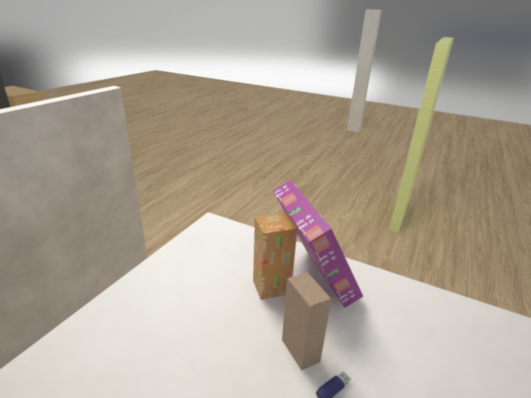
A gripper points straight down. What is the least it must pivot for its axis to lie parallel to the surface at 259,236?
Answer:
About 0 degrees.
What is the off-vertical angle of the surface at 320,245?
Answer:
About 0 degrees.
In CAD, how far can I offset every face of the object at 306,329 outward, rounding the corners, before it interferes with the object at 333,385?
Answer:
About 2.5cm.
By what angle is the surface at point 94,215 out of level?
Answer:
About 90 degrees.
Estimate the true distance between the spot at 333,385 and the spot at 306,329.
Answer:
About 7.4cm.
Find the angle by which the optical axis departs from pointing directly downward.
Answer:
About 61 degrees.
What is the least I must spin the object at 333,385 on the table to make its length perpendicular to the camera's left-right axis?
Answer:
About 52 degrees.
